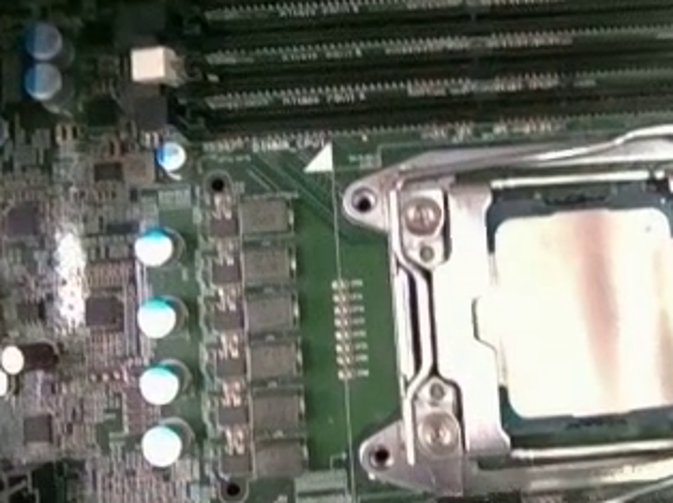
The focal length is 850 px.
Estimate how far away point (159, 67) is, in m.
0.17
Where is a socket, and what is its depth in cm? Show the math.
Pixel: (521, 157)
Opposite edges: (558, 149), (594, 485)
Apparent size = sqrt((594 - 558)**2 + (485 - 149)**2) = 338 px
Physical size ~ 7.4 cm
Distance from the camera = focal length * physical size / apparent size = 850 * 7.4 / 338 = 18.6 cm
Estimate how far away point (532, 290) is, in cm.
18.2
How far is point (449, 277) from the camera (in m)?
0.18
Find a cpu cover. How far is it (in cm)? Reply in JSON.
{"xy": [431, 324], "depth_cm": 18.3}
